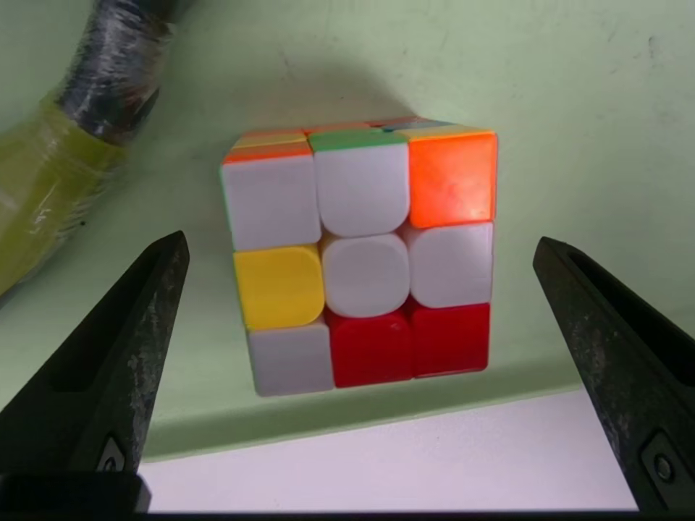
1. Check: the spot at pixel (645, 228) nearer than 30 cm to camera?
Yes.
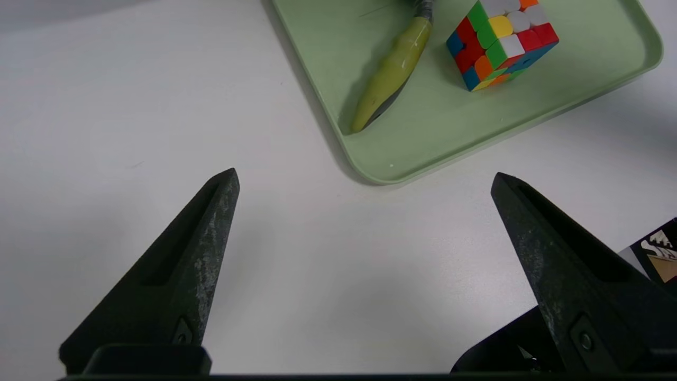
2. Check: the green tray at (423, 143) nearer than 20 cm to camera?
No.
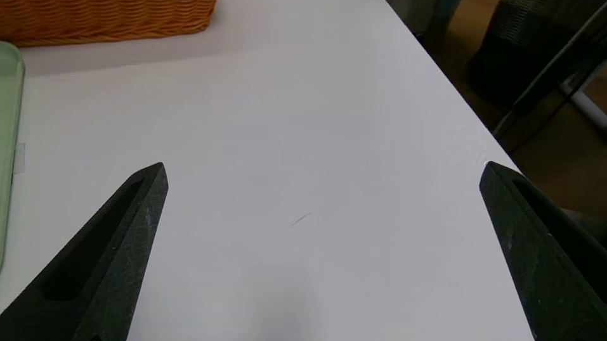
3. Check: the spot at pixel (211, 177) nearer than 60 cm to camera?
Yes.
